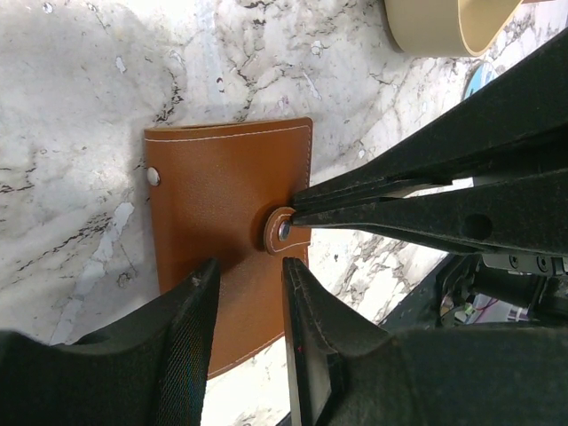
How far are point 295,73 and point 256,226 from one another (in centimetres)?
7.5

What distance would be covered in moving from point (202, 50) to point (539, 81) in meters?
0.11

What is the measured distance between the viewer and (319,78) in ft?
0.63

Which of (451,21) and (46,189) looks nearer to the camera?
(46,189)

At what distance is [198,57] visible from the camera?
0.462ft

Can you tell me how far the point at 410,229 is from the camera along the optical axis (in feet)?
0.42

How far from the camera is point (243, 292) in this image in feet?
0.54

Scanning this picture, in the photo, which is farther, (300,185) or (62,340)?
(300,185)

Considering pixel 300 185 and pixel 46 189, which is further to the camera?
pixel 300 185

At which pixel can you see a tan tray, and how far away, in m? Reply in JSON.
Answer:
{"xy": [444, 27], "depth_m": 0.197}

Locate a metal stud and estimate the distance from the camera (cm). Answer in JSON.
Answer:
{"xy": [153, 177], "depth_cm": 12.9}

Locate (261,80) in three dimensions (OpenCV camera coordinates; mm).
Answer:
(-10, -57, 165)

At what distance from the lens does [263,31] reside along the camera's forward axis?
160mm

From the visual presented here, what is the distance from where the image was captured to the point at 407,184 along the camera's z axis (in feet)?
0.43

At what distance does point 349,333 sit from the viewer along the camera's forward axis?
77 mm

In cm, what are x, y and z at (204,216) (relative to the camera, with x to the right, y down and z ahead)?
(-2.9, 0.1, 14.0)

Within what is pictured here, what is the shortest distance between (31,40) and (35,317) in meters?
0.08

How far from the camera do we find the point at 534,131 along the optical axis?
0.310 ft

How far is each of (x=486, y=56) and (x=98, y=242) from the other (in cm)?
36.1
